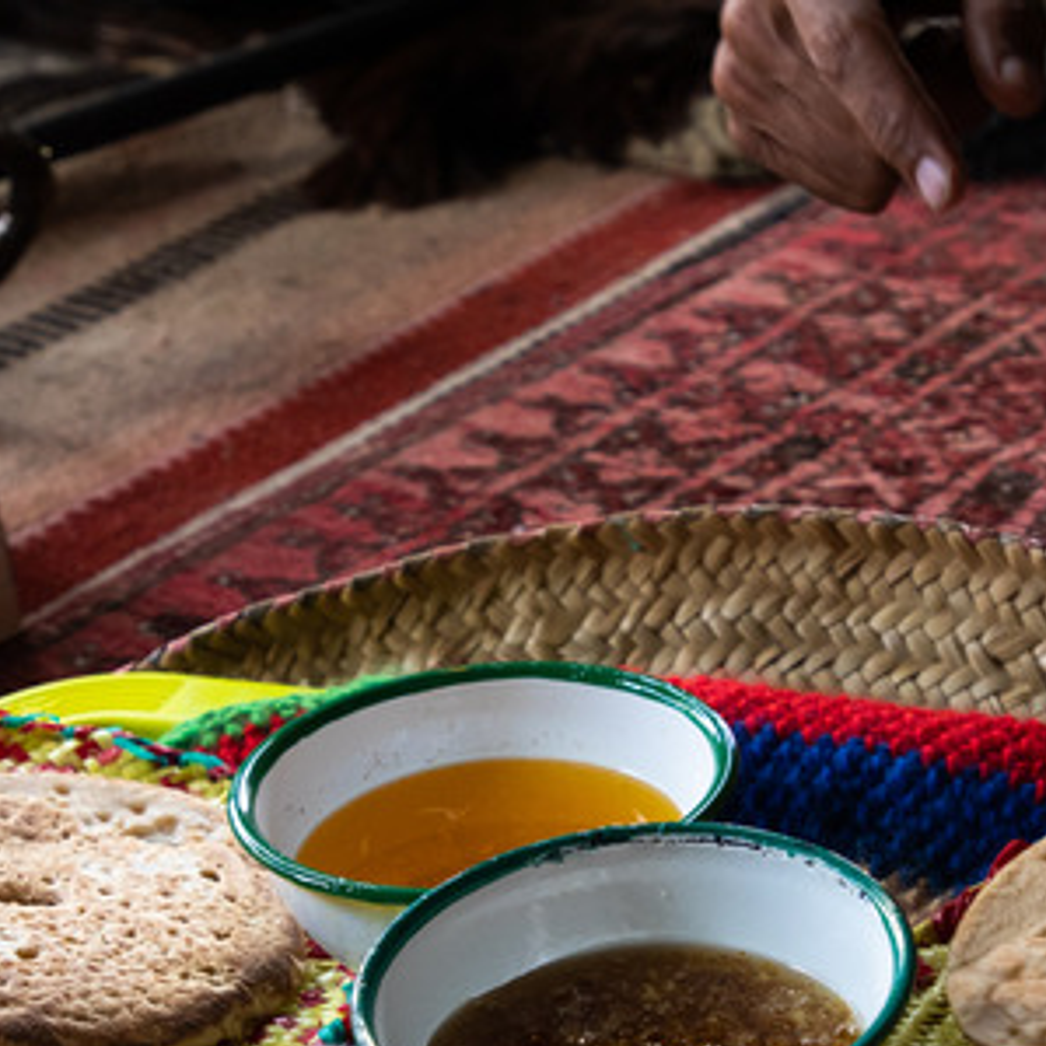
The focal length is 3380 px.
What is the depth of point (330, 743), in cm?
90.0
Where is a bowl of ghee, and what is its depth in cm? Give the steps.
Location: (463, 781)
Edges: (239, 837), (718, 715)
Span in pixels = √((718 - 239)² + (837 - 715)²) = 494 px
True span ≈ 13.3 cm
Depth = focal length · true span / span in pixels = 3380 · 13.3 / 494 = 91.0 cm
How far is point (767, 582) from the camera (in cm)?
106.3
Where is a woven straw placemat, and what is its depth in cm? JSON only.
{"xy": [813, 624], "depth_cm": 105.6}
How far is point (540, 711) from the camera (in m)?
0.922
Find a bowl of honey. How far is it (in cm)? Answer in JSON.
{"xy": [634, 1033], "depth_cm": 78.3}
